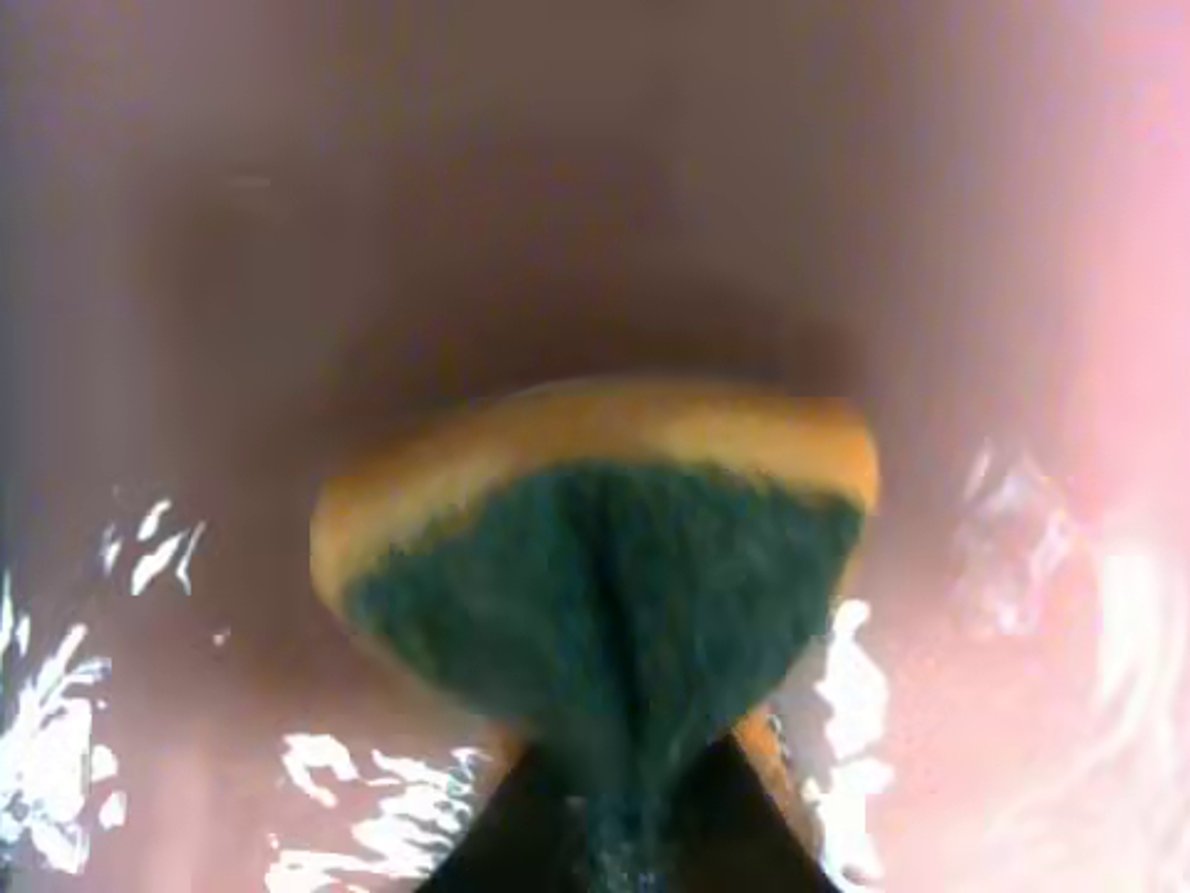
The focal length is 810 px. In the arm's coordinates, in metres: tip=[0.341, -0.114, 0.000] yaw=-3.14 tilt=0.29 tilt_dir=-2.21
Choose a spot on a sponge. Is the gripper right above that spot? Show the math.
Sponge: at (586, 546)
Going straight down, the gripper lands at: (626, 733)
Gap right in the picture ≈ -0.006 m
Gap up in the picture ≈ 0.028 m
Picture right, in the arm's axes = (cos(yaw), sin(yaw)) = (cos(-3.14), sin(-3.14)) = (-1.000, -0.002)
Picture up, in the arm's axes = (-sin(yaw), cos(yaw)) = (0.002, -1.000)
Move = gap right × picture right + gap up × picture up = -0.006 × (-1.000, -0.002) + 0.028 × (0.002, -1.000) = (0.006, -0.028) m
New position = tip + move = (0.341, -0.114) + (0.006, -0.028) = (0.347, -0.142) m
Length of the move = √(0.006² + (-0.028)²) = 0.029 m
Lined up (within 0.02 m)? 0.029 ≥ 0.02, so no
